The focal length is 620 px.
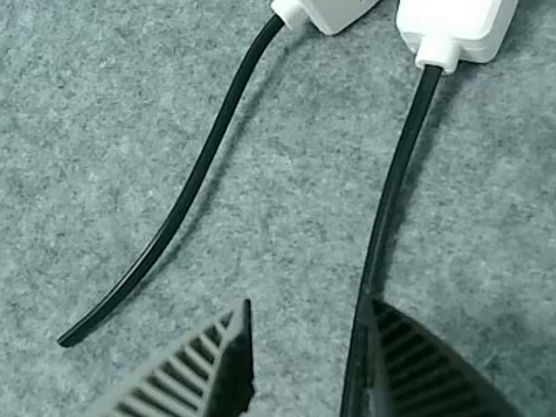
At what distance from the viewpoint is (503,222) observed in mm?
161

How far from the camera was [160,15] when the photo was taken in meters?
0.244

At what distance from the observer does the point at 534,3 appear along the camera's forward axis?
179 mm

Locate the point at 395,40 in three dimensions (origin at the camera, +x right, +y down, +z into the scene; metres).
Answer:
(0.037, -0.054, 0.195)

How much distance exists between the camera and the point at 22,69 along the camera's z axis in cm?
26.7

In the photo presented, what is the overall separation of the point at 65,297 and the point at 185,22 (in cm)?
10.9

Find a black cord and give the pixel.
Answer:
[390, 192]

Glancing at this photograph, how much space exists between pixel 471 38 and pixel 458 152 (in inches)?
1.23

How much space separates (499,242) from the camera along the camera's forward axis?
0.159 m

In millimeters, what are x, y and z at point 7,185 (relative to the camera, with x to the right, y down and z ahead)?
(-104, -9, 246)

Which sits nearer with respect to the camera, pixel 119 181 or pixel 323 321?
pixel 323 321

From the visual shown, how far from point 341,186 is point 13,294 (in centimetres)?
12.4

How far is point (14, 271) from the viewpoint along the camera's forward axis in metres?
0.228

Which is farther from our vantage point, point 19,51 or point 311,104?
point 19,51

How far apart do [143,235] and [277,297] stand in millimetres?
56

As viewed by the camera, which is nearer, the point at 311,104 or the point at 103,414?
the point at 103,414

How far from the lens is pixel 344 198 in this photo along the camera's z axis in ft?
0.601

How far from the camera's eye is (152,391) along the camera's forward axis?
9.9cm
